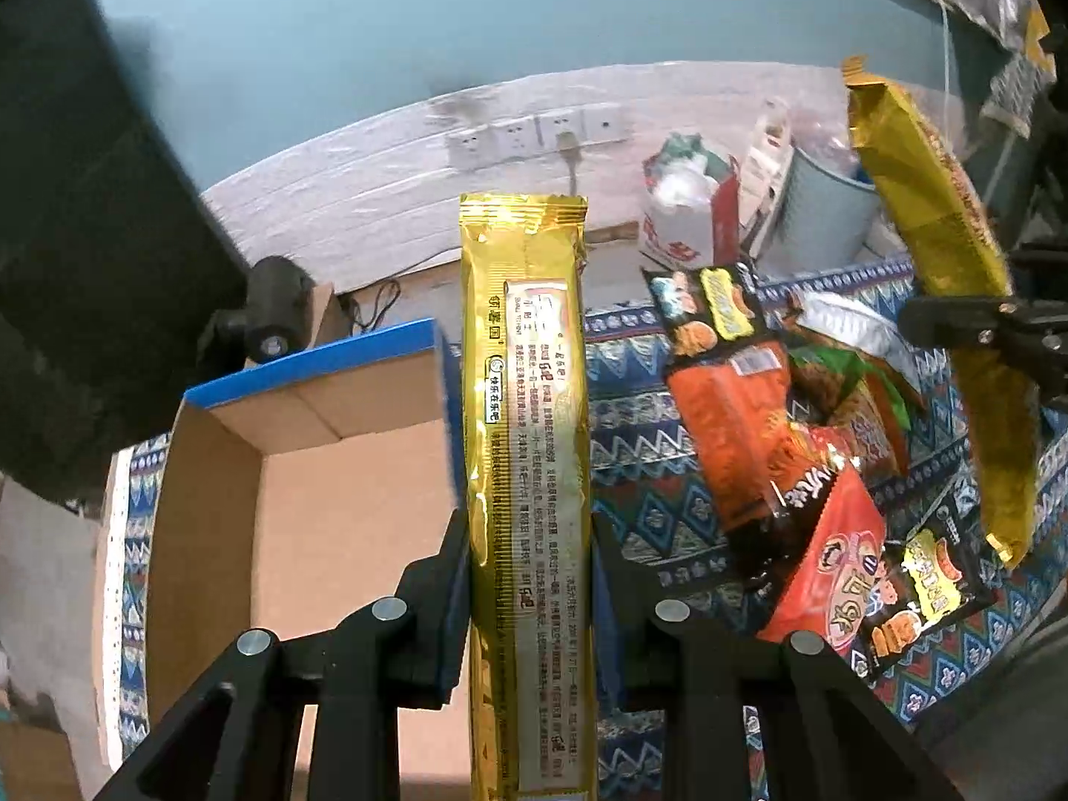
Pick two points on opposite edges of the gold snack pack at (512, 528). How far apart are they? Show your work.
Real size ≈ 2.8 cm
Edge pixels: (470, 529), (589, 527)
Size in the image = √((589 − 470)² + (529 − 527)²) = 119 px
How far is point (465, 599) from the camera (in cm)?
9.4
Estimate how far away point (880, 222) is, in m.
0.882
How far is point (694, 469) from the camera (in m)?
0.311
